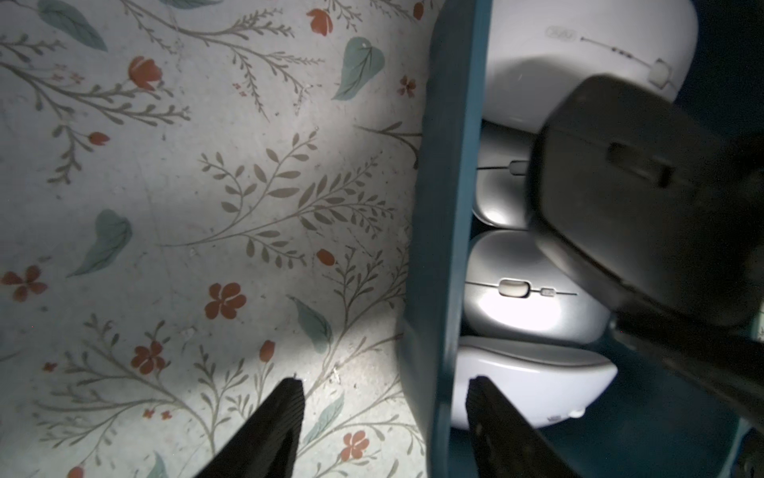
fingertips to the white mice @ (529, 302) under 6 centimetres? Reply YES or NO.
NO
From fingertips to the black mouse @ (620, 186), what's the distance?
9.4 centimetres
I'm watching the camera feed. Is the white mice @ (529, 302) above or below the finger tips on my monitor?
above
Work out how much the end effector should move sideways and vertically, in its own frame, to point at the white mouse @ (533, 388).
7.0 centimetres to the right / 2.5 centimetres down
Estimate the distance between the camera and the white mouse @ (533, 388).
12.3 centimetres
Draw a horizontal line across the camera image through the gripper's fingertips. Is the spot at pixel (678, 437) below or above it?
below
